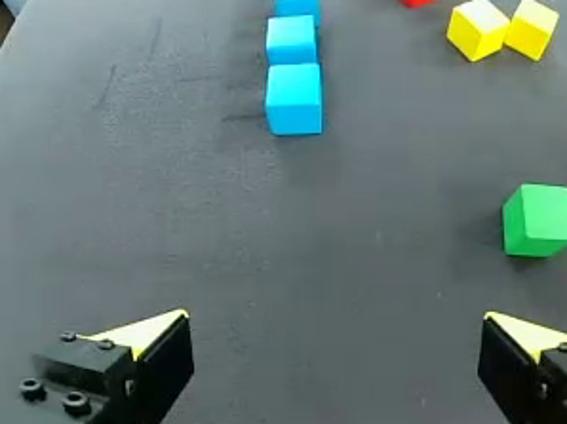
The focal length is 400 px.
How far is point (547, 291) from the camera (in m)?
0.194
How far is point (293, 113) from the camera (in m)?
0.225
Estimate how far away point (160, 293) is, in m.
0.199
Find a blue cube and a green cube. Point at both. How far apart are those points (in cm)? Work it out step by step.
Blue cube: at (292, 86), depth ≈ 22.3 cm
Green cube: at (537, 215), depth ≈ 18.4 cm
Difference in the image plane ≈ 14.5 cm
Depth difference = 22.3 - 18.4 = 3.9 cm
Straight-line distance = √(difference in the image plane² + depth difference²) = √(14.5² + 3.9²) = 15.0 cm
